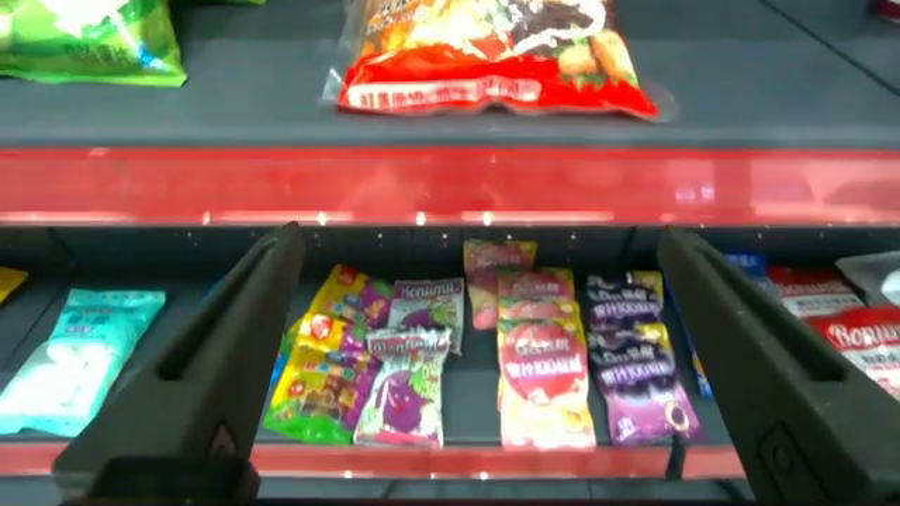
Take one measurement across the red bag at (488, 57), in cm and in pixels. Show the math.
True size ≈ 17.9 cm
Edges: (337, 54), (631, 60)
Size in the image = sqrt((631 - 337)^2 + (60 - 54)^2) = 294 px
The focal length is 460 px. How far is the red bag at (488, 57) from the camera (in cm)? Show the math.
Depth = focal length * true size / size in the image = 460 * 17.9 / 294 = 28.0 cm
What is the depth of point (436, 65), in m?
0.27
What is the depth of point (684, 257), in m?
0.11
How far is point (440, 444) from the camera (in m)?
0.53
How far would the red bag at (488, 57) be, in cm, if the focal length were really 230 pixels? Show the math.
Depth = focal length * true size / size in the image = 230 * 17.9 / 294 = 14.0 cm
